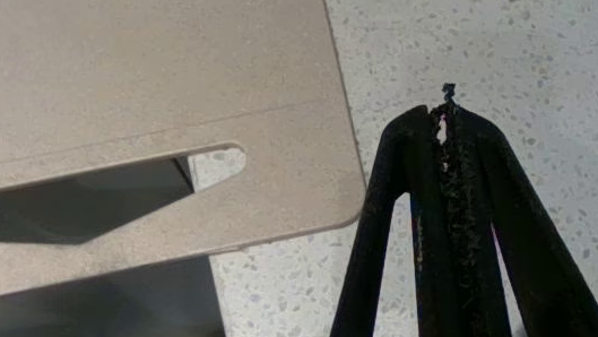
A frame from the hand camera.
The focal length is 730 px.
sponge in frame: False.
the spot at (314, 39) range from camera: 13.4 inches.
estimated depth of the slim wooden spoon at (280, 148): Not in frame.
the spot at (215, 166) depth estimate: 12.5 inches.
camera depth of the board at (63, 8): 14.1 inches.
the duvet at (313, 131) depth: No duvet in view.
